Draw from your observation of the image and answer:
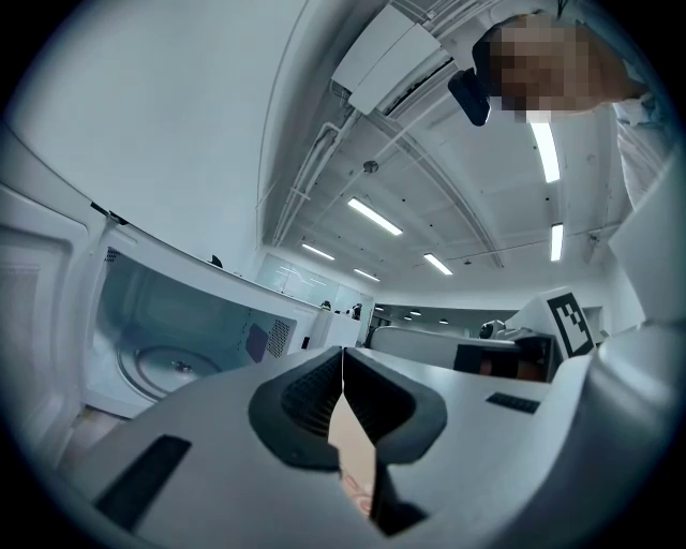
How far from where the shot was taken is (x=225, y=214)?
1.26 m

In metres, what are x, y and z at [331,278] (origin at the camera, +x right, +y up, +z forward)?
(-0.344, -0.187, 5.387)

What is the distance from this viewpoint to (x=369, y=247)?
5.13 m

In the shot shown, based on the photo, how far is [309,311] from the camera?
10.75 inches

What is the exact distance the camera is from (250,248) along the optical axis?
125.71 inches

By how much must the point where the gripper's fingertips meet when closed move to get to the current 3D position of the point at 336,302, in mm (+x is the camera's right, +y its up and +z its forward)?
(-206, -948, 5175)

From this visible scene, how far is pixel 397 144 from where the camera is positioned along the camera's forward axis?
1.83m

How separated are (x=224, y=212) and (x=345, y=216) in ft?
10.62

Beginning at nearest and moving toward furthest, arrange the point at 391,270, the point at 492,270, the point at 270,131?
the point at 270,131 < the point at 492,270 < the point at 391,270

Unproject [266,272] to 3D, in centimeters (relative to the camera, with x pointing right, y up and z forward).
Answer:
(-240.1, -0.7, 487.1)

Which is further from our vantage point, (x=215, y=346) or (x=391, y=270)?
(x=391, y=270)

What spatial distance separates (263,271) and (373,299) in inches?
152.84

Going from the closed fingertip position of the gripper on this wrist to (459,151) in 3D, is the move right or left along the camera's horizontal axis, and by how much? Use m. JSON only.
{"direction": "right", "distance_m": 1.589}

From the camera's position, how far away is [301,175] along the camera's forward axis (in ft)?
7.04

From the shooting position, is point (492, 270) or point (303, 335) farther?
point (492, 270)

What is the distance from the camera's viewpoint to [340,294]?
5383 millimetres

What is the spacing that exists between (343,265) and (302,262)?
1.40m

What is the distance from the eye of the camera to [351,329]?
307mm

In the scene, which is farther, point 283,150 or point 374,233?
point 374,233

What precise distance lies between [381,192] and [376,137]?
1.14 m

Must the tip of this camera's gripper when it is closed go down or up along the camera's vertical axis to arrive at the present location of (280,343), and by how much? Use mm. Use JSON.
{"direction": "down", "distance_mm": 73}

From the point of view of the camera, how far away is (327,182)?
3.20 meters

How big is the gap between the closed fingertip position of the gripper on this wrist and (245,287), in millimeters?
160

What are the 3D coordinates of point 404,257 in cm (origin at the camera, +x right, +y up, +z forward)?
(200.9, 47.6, 499.5)

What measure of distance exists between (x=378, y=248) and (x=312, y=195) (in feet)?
8.34

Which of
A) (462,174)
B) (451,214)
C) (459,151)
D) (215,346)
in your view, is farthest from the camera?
(451,214)

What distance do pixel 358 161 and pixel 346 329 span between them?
120.06 inches
